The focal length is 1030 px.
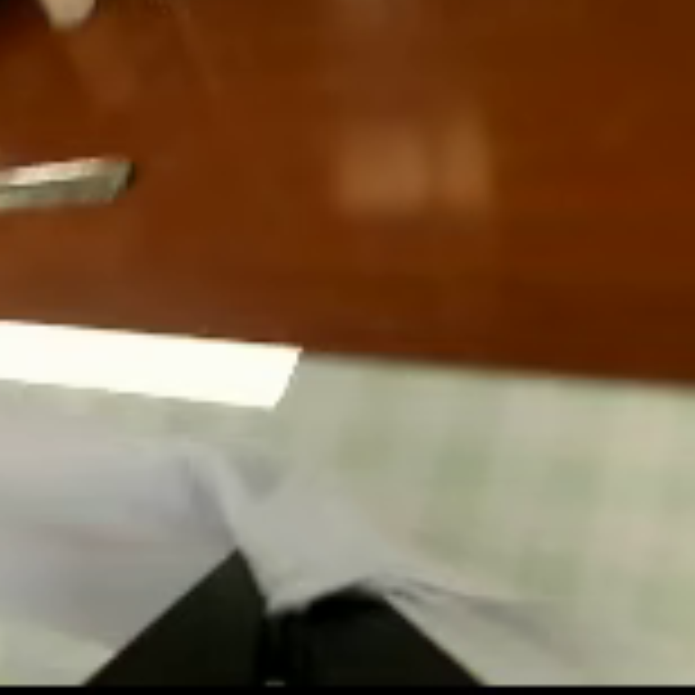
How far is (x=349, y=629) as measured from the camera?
0.15m

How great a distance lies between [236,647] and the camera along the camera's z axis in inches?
5.59

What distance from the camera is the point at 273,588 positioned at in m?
0.17

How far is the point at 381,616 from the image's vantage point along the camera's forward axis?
6.06 inches

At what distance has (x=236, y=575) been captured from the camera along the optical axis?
0.17 meters

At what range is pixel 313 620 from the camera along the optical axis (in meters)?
0.15
